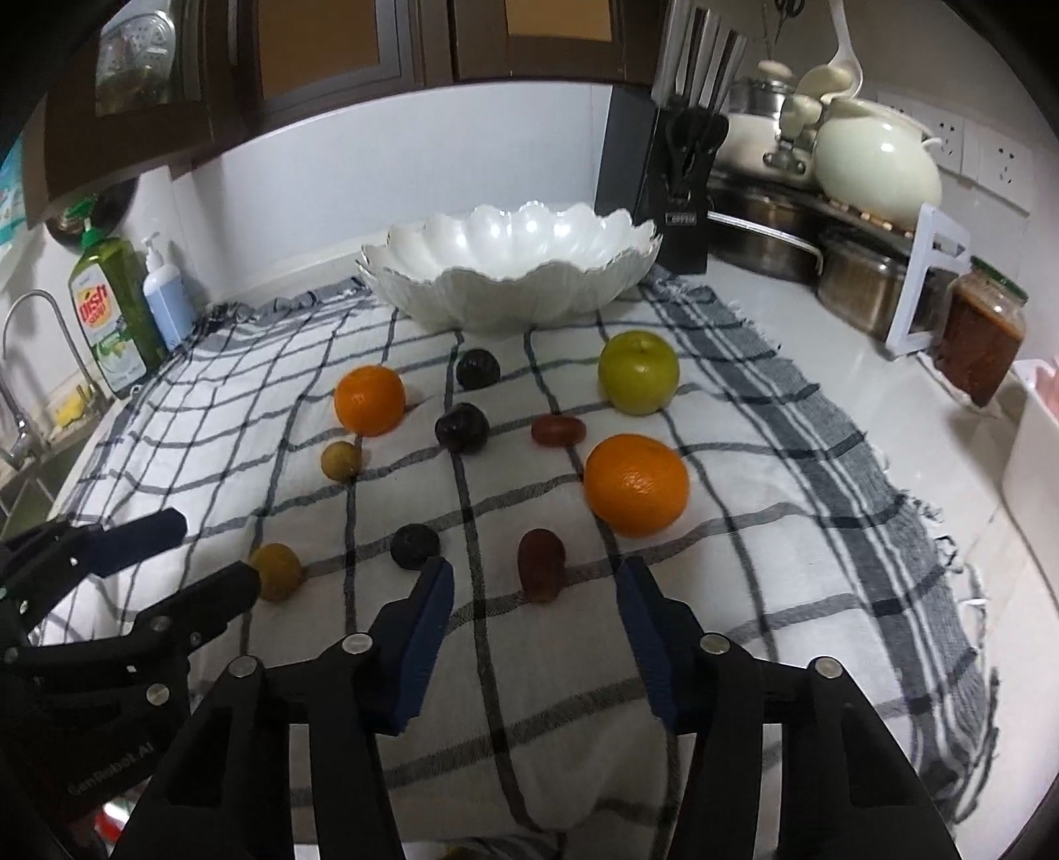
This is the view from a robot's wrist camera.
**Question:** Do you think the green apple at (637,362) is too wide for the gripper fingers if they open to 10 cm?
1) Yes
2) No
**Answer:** 2) No

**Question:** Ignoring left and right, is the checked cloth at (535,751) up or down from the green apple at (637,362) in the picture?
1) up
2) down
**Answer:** 2) down

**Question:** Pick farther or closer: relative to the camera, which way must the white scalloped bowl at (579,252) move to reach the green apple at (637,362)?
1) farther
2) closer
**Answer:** 2) closer

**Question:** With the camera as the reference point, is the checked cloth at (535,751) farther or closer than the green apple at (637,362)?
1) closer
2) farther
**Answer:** 1) closer

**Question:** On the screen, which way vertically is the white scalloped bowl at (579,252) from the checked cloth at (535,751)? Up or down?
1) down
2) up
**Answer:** 2) up

